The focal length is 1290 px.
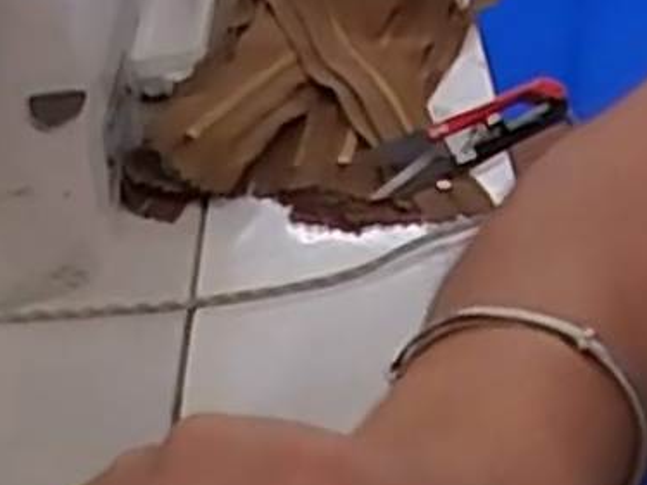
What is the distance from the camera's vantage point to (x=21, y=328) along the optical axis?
1.296 feet

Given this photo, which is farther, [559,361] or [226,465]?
[559,361]

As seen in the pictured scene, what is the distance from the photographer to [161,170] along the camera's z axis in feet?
1.470

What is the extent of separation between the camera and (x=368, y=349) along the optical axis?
0.422 metres

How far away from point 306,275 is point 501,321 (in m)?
0.124

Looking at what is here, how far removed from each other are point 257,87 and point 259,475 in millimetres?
331

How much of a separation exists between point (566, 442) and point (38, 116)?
18.5 centimetres

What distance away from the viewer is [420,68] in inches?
20.87

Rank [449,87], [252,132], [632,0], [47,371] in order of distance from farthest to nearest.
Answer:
[632,0]
[449,87]
[252,132]
[47,371]

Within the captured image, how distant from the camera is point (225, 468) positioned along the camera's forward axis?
7.37 inches

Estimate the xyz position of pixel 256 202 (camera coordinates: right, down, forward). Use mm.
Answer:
(-24, -14, 455)

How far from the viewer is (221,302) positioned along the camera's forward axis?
40.6 centimetres

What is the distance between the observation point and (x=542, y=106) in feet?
1.644

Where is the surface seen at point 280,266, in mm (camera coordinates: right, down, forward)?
(-14, 8, 424)

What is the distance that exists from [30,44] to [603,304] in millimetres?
172

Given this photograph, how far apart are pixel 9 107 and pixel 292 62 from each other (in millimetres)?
188

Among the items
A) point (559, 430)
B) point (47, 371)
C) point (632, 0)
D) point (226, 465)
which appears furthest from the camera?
point (632, 0)

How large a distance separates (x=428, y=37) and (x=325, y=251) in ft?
0.510

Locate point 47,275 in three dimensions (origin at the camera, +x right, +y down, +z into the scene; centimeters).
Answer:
(-8.7, 1.0, 40.0)

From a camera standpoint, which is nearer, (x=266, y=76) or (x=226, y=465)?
(x=226, y=465)

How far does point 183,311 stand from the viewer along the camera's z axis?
15.81 inches

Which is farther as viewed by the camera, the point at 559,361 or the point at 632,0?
the point at 632,0

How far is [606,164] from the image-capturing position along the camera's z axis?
374mm
